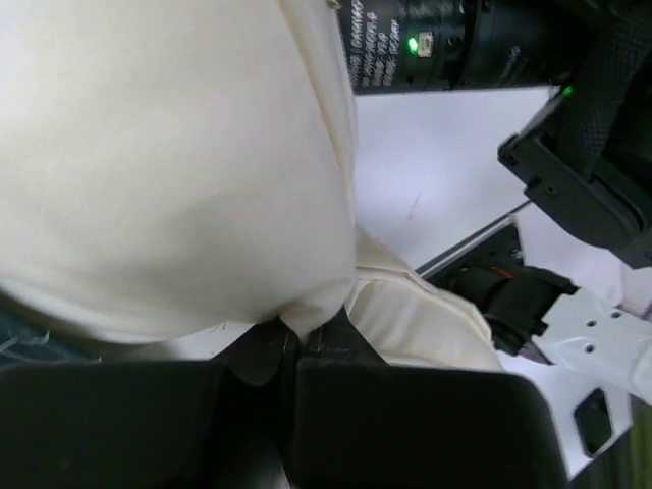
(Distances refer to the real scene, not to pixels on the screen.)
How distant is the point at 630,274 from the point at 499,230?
0.30 m

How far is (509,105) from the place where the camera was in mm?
471

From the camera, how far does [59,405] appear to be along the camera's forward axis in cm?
3.2

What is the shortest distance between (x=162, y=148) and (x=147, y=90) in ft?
0.05

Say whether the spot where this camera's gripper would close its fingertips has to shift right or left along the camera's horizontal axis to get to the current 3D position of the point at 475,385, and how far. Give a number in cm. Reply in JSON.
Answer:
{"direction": "right", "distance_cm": 1.8}

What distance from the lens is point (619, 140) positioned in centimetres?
13.1

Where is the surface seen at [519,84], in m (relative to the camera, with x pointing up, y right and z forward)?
(0.065, 0.077, 0.158)

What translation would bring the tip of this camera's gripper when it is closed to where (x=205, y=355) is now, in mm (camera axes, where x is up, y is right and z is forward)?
(-86, -110, 234)

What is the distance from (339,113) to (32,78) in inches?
3.18

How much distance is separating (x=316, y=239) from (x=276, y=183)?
2.1 centimetres

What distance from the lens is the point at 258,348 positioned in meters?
0.09

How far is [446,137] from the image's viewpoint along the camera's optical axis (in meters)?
0.45

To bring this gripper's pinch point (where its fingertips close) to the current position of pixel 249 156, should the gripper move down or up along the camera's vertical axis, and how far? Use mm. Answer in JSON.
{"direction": "up", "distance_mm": 43}

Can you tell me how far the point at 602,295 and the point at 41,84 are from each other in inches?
30.13

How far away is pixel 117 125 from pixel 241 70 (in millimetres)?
38

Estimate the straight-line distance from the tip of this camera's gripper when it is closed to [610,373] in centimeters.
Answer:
29.2

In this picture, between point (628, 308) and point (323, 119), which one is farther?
point (628, 308)

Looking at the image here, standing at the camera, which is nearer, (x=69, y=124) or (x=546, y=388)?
(x=69, y=124)

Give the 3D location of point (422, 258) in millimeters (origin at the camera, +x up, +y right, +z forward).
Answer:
(-12, 114, 477)

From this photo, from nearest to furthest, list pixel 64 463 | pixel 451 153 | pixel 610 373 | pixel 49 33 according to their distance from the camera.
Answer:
1. pixel 64 463
2. pixel 49 33
3. pixel 610 373
4. pixel 451 153

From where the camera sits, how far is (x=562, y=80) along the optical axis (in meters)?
0.15

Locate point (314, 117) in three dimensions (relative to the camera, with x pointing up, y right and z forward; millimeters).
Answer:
(37, -3, 115)

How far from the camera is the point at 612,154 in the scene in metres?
0.13

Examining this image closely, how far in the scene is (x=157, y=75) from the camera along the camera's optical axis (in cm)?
10.6

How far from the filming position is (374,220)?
1.425ft

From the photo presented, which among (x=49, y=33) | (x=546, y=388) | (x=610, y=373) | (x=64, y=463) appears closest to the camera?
(x=64, y=463)
